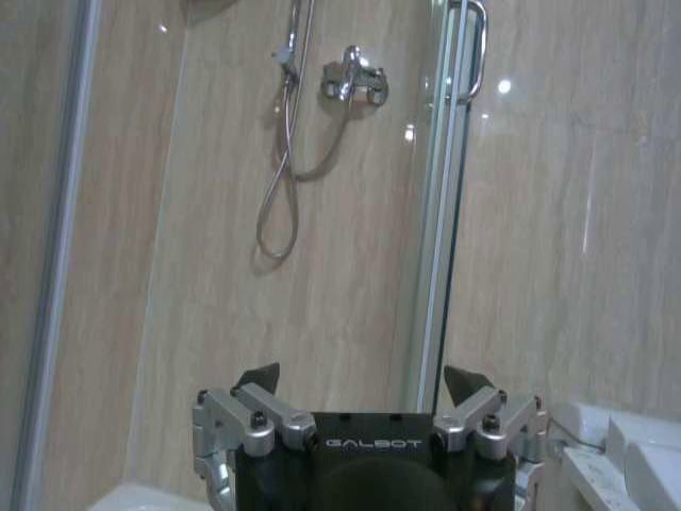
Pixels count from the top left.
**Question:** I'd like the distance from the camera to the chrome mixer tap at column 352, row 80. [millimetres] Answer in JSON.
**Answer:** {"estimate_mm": 981}

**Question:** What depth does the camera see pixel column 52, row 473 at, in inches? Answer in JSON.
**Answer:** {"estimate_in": 31.2}

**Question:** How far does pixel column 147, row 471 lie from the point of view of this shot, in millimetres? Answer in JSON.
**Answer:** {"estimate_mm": 1004}

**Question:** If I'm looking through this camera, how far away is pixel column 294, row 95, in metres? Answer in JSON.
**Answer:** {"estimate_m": 1.046}

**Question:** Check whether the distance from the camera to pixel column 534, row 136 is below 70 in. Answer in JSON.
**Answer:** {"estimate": true}

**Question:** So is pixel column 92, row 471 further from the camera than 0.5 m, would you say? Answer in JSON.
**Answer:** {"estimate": true}

